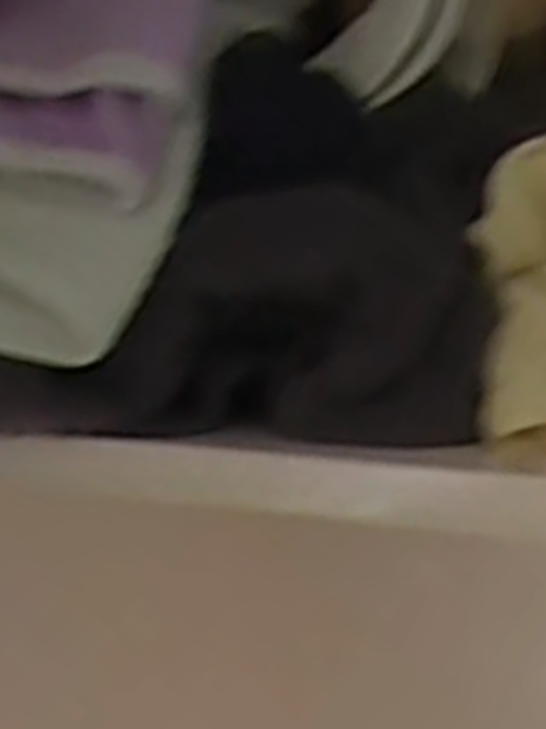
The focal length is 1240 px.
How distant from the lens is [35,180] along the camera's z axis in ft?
1.387

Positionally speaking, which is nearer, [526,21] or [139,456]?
[139,456]

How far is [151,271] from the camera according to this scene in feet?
1.412

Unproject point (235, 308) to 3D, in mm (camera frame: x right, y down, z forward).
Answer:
(-14, -20, 450)

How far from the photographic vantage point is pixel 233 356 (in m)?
0.452

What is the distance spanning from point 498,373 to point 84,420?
147 millimetres

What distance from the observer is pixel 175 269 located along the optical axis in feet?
1.415

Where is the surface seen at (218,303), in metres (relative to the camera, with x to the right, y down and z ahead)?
(-0.020, -0.021, 0.447)

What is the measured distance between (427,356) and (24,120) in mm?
169

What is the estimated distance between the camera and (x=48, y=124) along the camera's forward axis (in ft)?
1.499

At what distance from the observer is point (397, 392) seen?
0.459 m

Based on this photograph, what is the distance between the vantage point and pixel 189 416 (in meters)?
0.451

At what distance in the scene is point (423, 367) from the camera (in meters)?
0.458

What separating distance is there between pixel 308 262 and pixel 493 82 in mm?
135

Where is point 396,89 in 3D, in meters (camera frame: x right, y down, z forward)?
(0.047, -0.103, 0.477)

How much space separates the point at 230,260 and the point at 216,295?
0.51 inches

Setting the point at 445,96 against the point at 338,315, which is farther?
the point at 445,96

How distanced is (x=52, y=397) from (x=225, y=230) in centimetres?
8.5

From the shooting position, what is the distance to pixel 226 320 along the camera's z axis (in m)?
0.451
